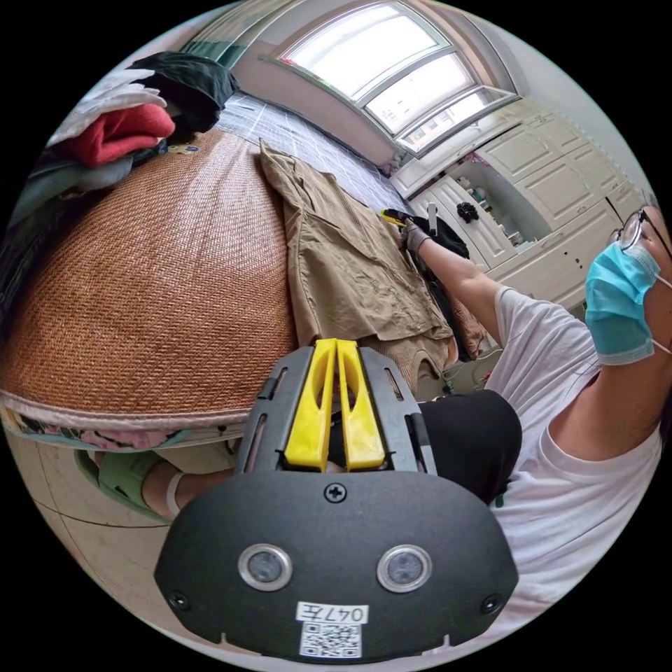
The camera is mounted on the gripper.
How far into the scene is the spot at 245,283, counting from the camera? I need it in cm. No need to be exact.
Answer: about 35cm
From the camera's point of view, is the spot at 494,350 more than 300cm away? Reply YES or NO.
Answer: NO
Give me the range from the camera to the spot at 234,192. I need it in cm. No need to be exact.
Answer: about 43cm
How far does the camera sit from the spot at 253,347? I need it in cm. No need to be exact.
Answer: about 32cm
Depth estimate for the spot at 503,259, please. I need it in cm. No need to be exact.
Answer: about 187cm
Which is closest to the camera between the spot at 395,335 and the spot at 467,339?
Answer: the spot at 395,335
